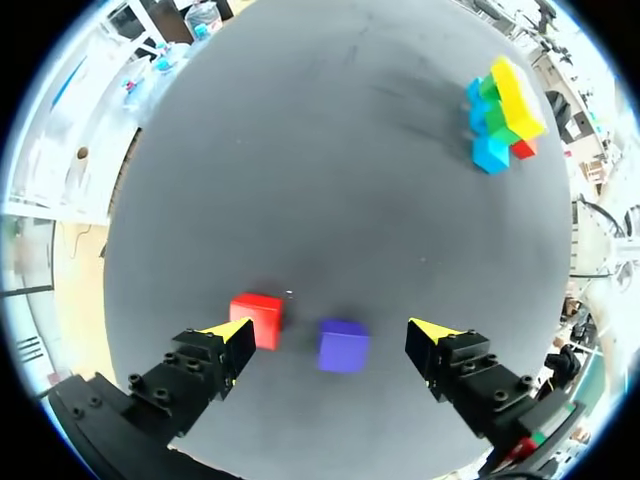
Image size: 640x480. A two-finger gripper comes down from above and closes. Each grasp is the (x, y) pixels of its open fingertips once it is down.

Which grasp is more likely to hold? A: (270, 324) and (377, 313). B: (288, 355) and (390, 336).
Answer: B

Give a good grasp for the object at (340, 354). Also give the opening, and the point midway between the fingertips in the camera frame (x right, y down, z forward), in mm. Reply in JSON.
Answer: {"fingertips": [[304, 336], [372, 343]], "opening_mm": 53, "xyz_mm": [7, 73, 148]}

